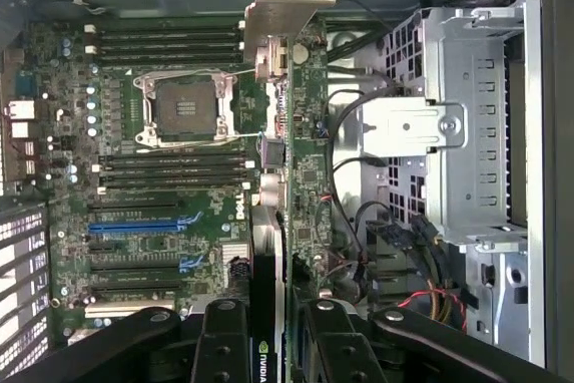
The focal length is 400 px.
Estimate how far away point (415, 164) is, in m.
0.347
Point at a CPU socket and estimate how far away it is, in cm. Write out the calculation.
Pixel: (187, 103)
Edges: (145, 109), (230, 108)
Apparent size = √((230 − 145)² + (109 − 108)²) = 85 px
Real size ≈ 8.5 cm
Depth = focal length × real size / apparent size = 400 × 8.5 / 85 = 40.0 cm
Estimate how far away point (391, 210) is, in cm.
40.6
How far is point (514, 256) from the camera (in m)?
0.289
